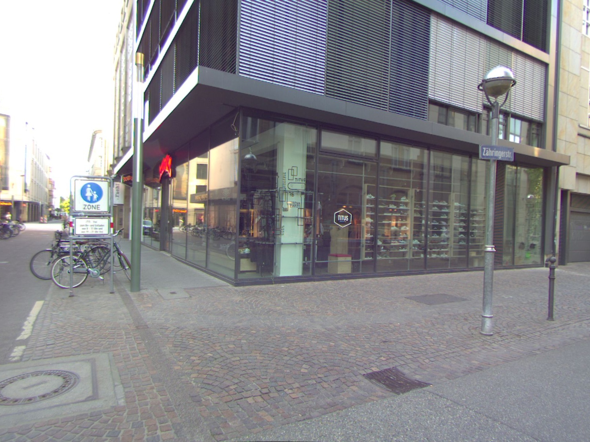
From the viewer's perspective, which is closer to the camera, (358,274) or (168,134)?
(358,274)

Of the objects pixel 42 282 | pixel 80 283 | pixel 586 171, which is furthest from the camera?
pixel 586 171

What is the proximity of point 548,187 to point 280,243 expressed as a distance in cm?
1189

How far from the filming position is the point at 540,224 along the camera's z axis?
584 inches

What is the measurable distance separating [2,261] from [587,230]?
25.4 m

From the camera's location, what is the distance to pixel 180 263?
35.5ft

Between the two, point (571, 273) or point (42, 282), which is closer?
point (42, 282)

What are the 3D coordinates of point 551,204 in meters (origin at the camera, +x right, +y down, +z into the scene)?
(10.04, -0.61, 14.76)

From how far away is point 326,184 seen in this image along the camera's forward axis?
71.0ft

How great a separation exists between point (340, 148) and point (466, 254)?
19.2 ft

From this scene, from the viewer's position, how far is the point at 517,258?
14.0 meters

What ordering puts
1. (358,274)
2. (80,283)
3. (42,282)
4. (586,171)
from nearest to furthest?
(80,283) → (42,282) → (358,274) → (586,171)

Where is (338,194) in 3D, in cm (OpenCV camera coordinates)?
(220, -130, 1879)

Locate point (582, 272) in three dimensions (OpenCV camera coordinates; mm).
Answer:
(9809, 1677, 12875)

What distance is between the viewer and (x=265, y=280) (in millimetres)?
8201

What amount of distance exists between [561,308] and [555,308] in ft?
0.50

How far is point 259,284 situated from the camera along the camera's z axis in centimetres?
808

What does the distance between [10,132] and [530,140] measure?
6907 centimetres

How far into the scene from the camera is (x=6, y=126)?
181ft

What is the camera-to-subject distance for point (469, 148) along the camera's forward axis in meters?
12.2

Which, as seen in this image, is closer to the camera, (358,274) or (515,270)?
(358,274)

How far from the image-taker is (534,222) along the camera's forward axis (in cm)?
1504

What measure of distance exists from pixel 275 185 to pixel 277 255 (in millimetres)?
1676
